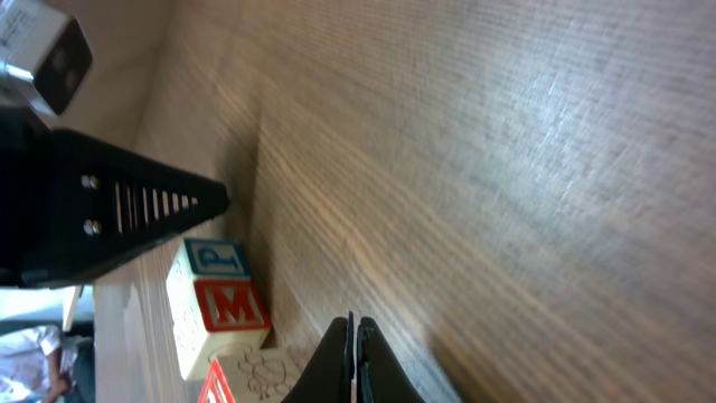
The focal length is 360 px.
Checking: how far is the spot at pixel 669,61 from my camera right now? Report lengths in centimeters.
7.0cm

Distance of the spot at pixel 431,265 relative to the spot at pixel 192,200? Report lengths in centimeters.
14.2cm

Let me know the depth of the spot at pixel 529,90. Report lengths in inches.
3.5in

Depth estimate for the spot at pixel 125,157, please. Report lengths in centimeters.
17.1cm

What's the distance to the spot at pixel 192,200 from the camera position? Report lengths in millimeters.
193mm

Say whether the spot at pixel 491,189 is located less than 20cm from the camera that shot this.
Yes

